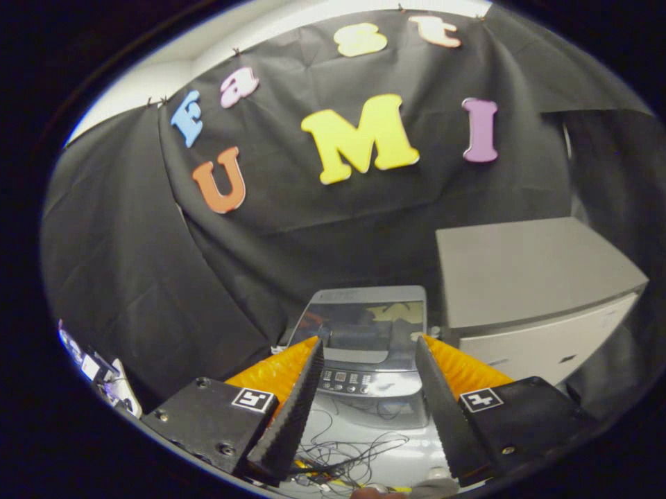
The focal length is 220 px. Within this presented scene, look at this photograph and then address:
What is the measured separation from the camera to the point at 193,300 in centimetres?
100.5

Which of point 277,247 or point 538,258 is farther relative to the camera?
point 277,247

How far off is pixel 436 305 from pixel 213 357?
131.8 cm

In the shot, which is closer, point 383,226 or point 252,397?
point 252,397

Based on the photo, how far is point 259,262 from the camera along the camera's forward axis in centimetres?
106.7

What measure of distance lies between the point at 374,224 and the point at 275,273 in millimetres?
572

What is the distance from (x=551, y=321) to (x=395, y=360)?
0.391 metres

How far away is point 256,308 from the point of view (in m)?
1.258

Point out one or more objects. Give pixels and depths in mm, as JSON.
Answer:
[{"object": "washing machine", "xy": [368, 360], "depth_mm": 498}, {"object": "grey cabinet", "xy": [534, 284], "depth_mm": 225}]

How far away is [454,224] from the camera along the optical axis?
2.491 feet

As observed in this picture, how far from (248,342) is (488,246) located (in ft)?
4.486

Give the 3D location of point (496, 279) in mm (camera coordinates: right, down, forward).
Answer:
(251, 55, 277)

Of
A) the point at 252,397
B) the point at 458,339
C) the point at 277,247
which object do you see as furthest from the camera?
the point at 277,247

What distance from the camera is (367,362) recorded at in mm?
492

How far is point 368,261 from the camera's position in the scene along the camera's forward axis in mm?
932

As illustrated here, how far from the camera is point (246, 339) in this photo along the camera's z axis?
119.7 cm

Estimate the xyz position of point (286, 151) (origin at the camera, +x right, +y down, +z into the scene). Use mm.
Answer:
(-190, -413, 745)

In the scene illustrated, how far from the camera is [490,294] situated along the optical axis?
255 millimetres
